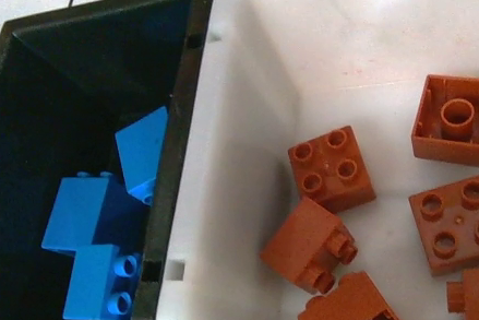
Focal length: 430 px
Report the depth value at the orange-brown brick seen at (327, 165). Measure in centimetres. Round it. Say it as you would aloud. Answer: nineteen centimetres
Am I right that the orange-brown brick seen at (327, 165) is wider than 7.2 centimetres? Return a boolean. Answer: false
Please compute the straight-line distance between the orange-brown brick seen at (327, 165) and the blue brick seen at (105, 274). Measure in centimetres. Round it. Say it as you would aloud. Answer: eleven centimetres
